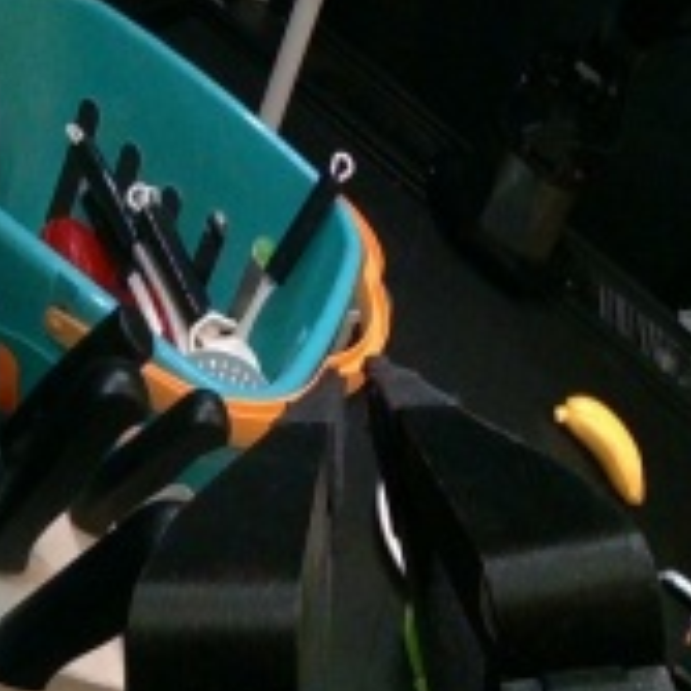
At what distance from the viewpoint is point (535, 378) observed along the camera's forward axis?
65.6 cm

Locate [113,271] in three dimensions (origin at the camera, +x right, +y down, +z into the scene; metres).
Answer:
(-0.135, -0.033, 0.376)

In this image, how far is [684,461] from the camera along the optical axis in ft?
2.32

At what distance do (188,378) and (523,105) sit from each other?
61.3cm

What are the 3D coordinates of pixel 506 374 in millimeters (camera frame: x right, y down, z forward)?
(157, 21, 635)

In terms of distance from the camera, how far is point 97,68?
0.39 m

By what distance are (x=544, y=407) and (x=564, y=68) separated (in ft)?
0.96

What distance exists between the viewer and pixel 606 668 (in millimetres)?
73

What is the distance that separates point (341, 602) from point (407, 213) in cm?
41.5

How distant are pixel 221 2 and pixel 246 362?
1.936 ft

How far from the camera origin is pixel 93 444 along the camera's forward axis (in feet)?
0.53

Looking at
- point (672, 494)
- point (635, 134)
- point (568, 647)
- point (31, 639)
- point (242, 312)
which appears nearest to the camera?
point (568, 647)

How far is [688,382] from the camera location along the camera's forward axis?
839 mm

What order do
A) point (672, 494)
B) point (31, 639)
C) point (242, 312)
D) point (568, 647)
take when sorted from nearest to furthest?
point (568, 647) < point (31, 639) < point (242, 312) < point (672, 494)

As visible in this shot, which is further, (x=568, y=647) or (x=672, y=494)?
(x=672, y=494)

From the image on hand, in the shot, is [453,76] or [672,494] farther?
[453,76]

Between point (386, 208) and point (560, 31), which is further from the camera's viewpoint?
point (560, 31)

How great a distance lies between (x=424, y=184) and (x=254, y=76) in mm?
226

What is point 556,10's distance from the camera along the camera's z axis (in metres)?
0.85

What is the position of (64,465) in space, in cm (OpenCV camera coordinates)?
(-6.9, 2.2, 16.0)

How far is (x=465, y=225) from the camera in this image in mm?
735

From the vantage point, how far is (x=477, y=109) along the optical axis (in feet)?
3.06

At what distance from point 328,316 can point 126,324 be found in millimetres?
153
